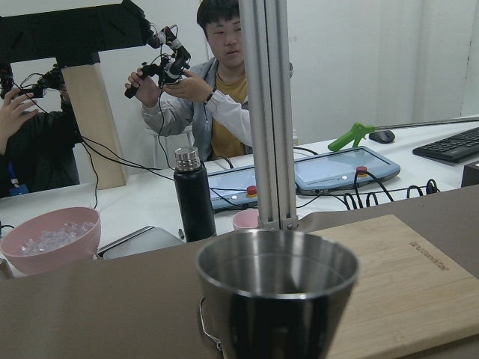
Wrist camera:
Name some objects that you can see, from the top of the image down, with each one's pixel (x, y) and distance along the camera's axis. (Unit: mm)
- aluminum extrusion post: [264, 22]; 480 mm
- black computer mouse: [385, 136]; 1276 mm
- black keyboard: [455, 148]; 1074 mm
- light blue tablet device: [317, 174]; 1020 mm
- black thermos bottle: [190, 176]; 708 mm
- light blue tablet device: [228, 188]; 1002 mm
- pink cup: [248, 218]; 726 mm
- pink bowl: [85, 247]; 709 mm
- wooden cutting board: [409, 297]; 423 mm

